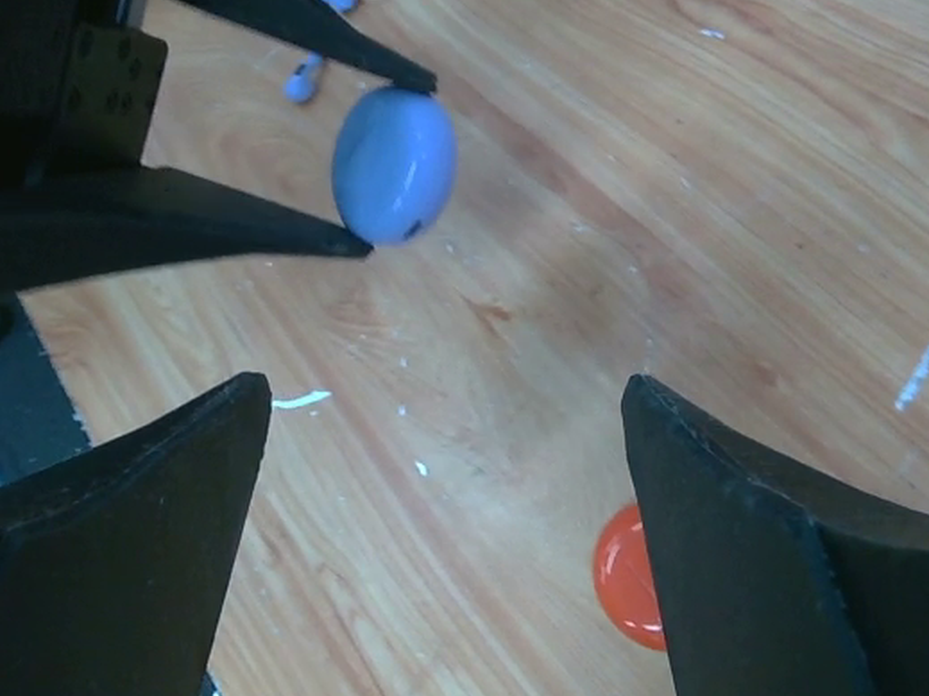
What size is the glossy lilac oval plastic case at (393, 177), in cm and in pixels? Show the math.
Actual span ≈ 4.4 cm
Endpoints: (393, 88), (393, 244)
Span in the image = 244 − 88 = 156 px
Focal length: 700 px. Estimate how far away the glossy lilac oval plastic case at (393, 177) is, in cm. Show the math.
Distance from the camera = focal length × actual span ÷ span in the image = 700 × 4.4 ÷ 156 = 19.7 cm
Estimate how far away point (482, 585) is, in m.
0.27
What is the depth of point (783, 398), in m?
0.25
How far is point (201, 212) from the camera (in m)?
0.18
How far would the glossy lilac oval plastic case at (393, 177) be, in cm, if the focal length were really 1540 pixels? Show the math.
Distance from the camera = focal length × actual span ÷ span in the image = 1540 × 4.4 ÷ 156 = 43.4 cm
